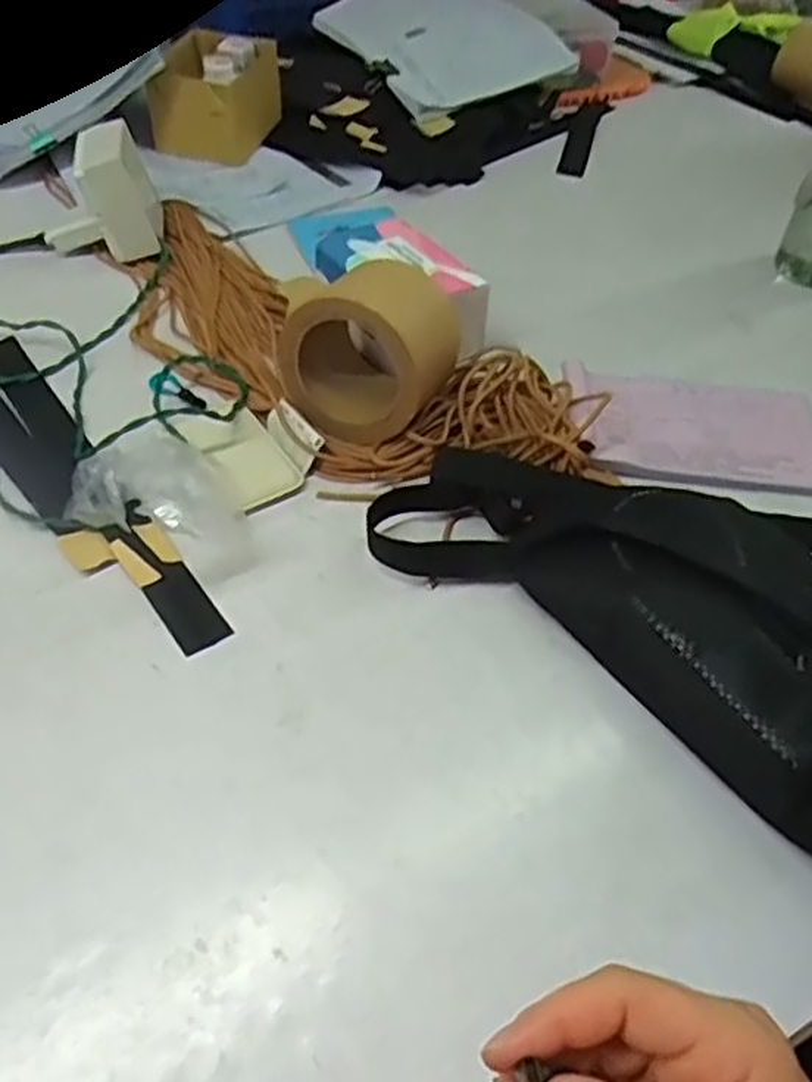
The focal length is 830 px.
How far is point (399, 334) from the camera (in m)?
0.526
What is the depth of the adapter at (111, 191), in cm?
72.0
